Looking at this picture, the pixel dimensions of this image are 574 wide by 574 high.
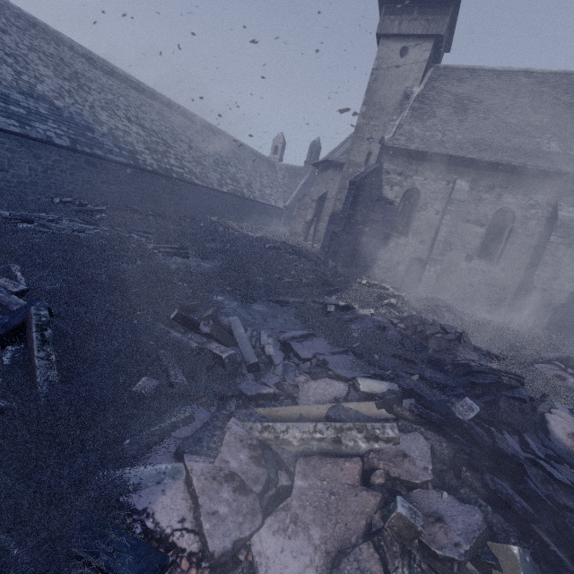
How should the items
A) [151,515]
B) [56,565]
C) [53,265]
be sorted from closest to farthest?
[56,565], [151,515], [53,265]

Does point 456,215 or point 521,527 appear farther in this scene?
point 456,215

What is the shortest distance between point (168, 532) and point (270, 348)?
9.51 ft

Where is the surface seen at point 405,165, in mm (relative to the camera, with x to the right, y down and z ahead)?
(6347, -6491, 15328)

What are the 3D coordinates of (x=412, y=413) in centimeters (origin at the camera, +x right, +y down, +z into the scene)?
(138, 139, 317)

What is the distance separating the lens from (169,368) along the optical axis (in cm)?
343

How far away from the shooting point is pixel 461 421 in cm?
322

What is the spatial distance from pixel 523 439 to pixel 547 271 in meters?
12.6

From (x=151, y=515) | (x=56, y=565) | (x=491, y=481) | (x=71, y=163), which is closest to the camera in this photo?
(x=56, y=565)

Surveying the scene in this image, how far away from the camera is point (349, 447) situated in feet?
9.46

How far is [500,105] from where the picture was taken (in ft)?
49.8

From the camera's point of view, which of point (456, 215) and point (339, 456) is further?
point (456, 215)

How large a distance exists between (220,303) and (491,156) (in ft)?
48.3

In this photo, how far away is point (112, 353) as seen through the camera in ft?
12.0

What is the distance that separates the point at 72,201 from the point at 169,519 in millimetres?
14563

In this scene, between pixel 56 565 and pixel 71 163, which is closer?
pixel 56 565

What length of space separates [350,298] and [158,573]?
8.43 metres

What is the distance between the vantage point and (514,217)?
1387cm

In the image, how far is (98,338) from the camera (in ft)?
12.7

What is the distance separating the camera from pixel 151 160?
58.8ft

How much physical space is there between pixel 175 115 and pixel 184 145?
4.00 metres

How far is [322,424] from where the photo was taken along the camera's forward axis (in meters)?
2.99

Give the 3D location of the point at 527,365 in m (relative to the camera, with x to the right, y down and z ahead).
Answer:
(5.93, 1.93, 7.07)
